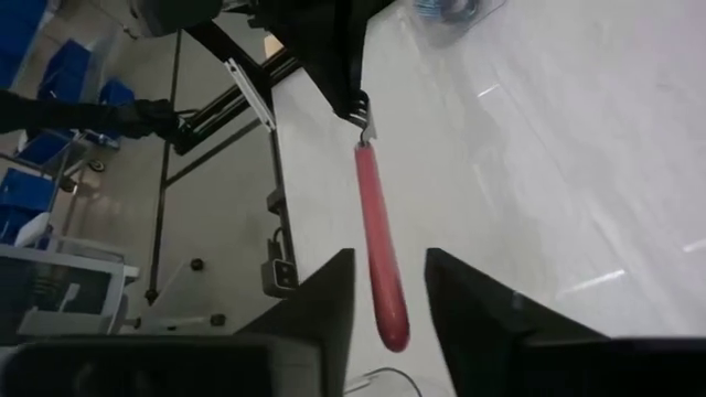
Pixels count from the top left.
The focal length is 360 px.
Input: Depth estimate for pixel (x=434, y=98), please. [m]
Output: ~0.512 metres
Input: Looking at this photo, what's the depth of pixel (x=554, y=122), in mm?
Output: ~409 millimetres
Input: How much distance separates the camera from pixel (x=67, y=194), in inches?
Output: ~125.6 inches
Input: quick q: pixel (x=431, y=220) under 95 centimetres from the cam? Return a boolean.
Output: true
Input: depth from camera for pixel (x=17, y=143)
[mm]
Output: ~3114 millimetres
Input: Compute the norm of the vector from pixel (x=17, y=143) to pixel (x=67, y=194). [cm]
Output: ~59.5 centimetres
